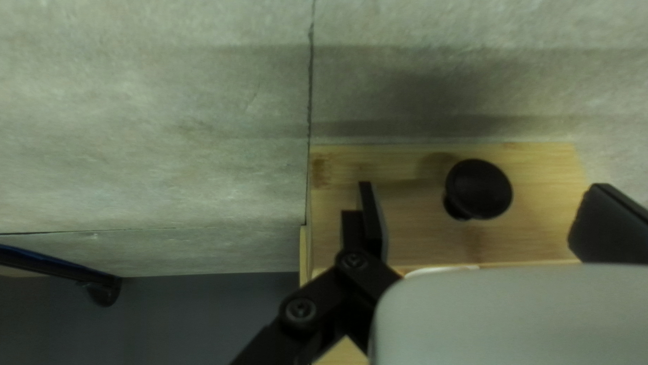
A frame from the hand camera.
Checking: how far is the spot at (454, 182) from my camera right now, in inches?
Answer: 6.6 in.
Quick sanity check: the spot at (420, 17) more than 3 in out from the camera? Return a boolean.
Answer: True
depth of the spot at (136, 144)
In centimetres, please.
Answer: 19.2 cm.
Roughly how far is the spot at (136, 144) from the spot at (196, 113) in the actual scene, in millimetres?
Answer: 50 mm.
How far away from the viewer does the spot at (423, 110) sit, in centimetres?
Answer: 17.2 cm.
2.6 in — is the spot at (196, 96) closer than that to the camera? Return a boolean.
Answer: False
